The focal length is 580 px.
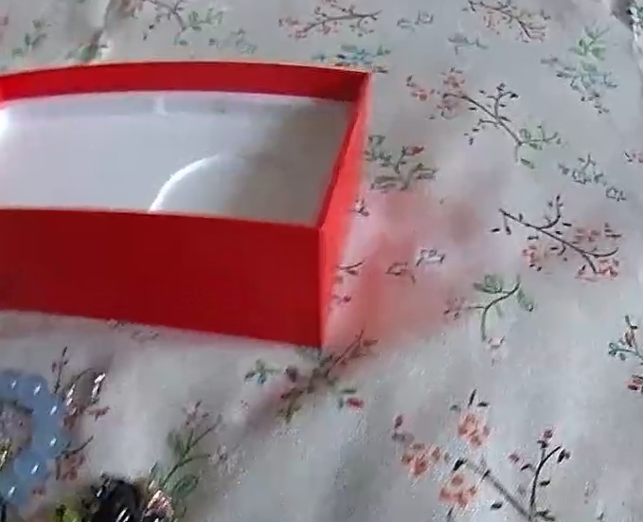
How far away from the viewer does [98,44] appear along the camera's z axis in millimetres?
350

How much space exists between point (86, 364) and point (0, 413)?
0.127 ft

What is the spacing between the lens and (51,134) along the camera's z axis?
236 mm

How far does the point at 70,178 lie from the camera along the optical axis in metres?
0.216

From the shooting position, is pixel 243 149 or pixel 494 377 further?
pixel 243 149

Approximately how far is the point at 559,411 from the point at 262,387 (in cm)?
9.9

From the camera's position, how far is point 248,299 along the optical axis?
187mm

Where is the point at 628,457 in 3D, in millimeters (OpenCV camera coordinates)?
(101, 60, 165)

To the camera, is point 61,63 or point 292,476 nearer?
point 292,476

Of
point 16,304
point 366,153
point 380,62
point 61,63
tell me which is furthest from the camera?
point 61,63

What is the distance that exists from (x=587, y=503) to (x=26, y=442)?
7.47 inches

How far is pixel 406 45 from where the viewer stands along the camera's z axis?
330mm

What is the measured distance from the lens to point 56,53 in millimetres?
359

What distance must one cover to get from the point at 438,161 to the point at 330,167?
0.078 meters

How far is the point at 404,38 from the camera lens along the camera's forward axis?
1.101ft

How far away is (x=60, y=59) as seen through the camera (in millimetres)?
349

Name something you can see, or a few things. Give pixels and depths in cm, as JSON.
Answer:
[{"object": "floral sheet", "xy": [590, 346], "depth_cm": 19.2}]

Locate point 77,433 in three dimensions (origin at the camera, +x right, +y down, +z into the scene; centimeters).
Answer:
(-8.4, 5.3, 17.9)
